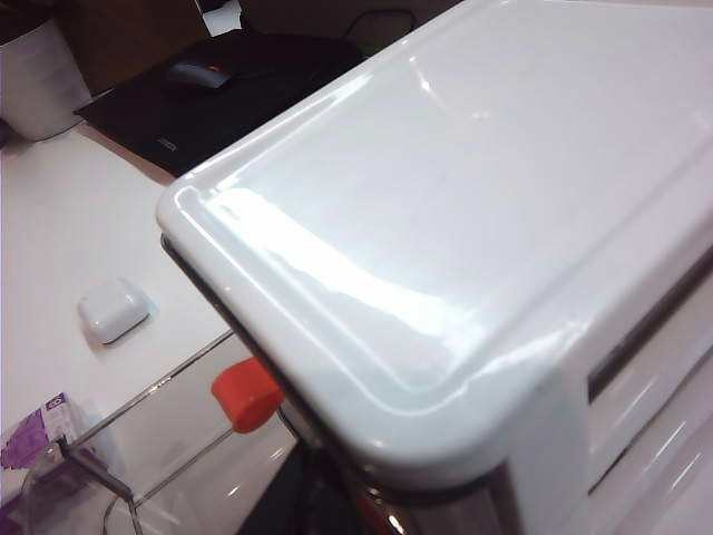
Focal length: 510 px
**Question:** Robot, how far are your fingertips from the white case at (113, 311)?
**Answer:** Around 0.324 m.

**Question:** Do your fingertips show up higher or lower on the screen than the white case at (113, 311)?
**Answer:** Lower.

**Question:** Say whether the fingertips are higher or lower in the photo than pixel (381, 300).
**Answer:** Lower.

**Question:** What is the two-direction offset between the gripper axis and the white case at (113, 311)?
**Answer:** 0.177 m to the left; 0.140 m down.

